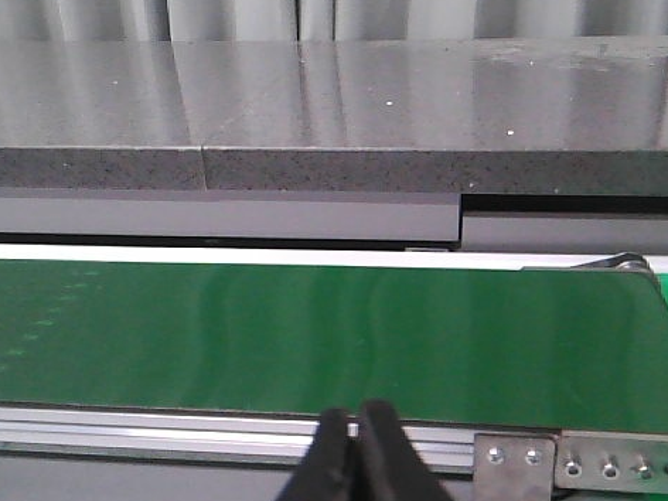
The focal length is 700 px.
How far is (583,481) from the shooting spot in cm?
29.0

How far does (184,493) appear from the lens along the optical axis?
1.199 feet

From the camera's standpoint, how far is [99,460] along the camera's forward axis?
0.389 meters

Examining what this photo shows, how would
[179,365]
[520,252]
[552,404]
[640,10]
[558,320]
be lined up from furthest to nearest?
[640,10]
[520,252]
[558,320]
[179,365]
[552,404]

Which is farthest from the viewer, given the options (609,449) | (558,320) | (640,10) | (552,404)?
(640,10)

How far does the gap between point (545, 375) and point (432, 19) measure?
98.3 centimetres

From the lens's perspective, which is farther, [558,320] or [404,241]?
[404,241]

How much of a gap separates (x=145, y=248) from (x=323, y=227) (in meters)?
0.170

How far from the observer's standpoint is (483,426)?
29.6cm

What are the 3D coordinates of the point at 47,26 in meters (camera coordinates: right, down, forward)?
(-0.526, -0.411, 1.316)

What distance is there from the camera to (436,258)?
0.611 meters

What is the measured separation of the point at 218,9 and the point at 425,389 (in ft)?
3.518

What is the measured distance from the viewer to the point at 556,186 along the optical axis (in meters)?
0.570

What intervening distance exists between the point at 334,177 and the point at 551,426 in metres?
0.345

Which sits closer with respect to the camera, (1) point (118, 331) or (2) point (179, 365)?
(2) point (179, 365)

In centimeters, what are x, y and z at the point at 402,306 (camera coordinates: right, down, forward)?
(3.9, 3.2, 39.1)

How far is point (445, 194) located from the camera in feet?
1.964

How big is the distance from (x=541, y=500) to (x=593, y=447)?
35mm

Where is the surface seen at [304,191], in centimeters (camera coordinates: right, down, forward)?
(-2.5, -5.1, 60.8)

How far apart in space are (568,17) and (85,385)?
1056mm

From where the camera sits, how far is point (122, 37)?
1.287 metres

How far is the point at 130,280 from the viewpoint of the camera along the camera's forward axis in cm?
43.4
